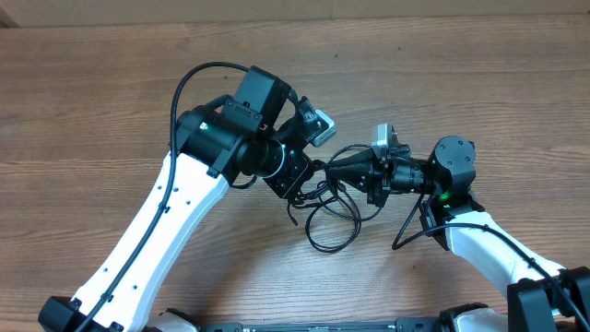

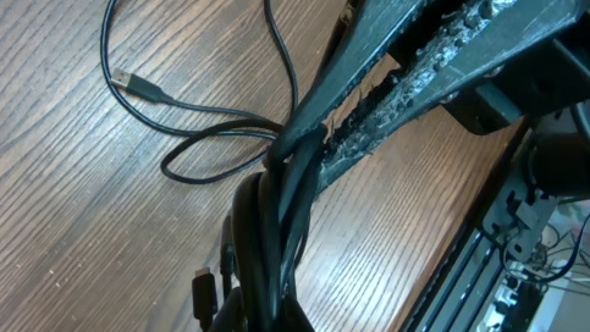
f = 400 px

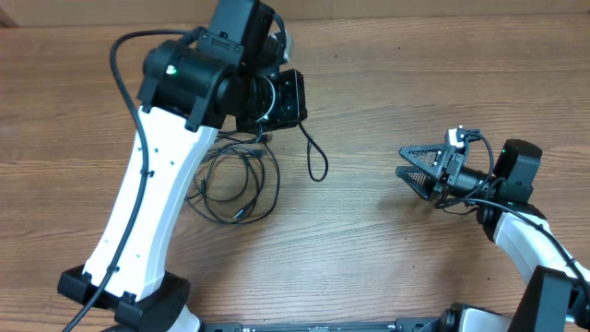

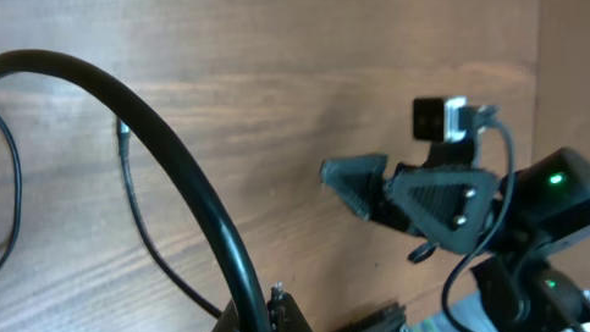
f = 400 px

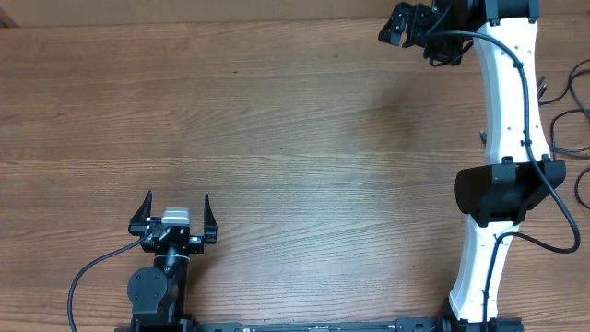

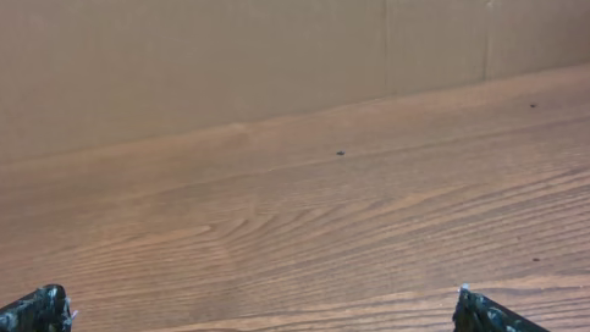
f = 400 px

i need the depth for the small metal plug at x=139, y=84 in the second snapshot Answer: About 31.0 centimetres.
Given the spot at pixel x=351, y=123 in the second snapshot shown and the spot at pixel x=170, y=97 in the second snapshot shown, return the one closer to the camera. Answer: The spot at pixel x=351, y=123 in the second snapshot shown is in front.
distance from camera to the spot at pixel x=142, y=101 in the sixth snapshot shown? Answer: Approximately 59.7 centimetres.
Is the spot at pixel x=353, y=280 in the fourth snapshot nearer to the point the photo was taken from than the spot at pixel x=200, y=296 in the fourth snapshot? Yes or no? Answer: No
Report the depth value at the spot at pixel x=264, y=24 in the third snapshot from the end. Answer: Around 45.4 centimetres.
